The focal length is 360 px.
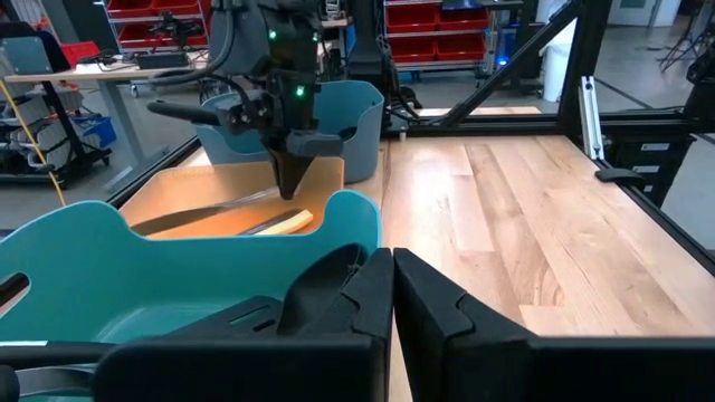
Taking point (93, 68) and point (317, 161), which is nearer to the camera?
point (317, 161)

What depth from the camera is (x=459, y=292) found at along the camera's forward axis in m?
0.07

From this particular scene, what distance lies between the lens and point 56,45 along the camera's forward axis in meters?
2.17

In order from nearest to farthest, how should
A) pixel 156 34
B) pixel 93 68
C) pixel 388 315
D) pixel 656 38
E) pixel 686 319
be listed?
pixel 388 315
pixel 686 319
pixel 93 68
pixel 156 34
pixel 656 38

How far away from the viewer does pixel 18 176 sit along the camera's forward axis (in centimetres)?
264.6

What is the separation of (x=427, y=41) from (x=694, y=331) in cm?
440.8

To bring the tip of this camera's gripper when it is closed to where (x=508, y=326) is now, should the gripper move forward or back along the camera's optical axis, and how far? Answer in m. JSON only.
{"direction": "back", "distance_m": 0.049}

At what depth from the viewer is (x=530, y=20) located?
336.0cm

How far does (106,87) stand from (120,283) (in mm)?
2883

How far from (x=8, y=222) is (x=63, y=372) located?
289.7cm

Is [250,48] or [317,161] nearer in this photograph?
[250,48]

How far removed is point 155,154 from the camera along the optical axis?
2905 millimetres

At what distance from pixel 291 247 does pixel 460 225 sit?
236 mm

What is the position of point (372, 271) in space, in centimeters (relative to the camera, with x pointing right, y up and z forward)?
(0.3, -1.6, 8.6)

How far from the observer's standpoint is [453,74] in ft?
14.24

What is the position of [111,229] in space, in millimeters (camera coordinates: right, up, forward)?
(-220, -22, 316)

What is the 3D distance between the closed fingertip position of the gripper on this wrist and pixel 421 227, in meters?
0.36

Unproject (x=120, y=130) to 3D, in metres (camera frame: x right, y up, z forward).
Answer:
(-1.899, 0.589, 2.829)

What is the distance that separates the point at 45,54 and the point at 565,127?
2.75 metres

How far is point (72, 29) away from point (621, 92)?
584.8 centimetres

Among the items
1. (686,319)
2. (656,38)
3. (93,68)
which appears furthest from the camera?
(656,38)

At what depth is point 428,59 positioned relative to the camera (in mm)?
4290

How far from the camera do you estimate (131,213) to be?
426 millimetres

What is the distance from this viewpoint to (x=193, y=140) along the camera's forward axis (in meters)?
0.73

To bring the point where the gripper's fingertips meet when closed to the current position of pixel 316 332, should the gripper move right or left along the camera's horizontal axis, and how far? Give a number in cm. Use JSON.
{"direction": "left", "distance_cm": 1.7}

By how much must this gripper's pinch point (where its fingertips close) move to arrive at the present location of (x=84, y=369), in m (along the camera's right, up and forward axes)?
(-0.177, -0.080, 0.106)
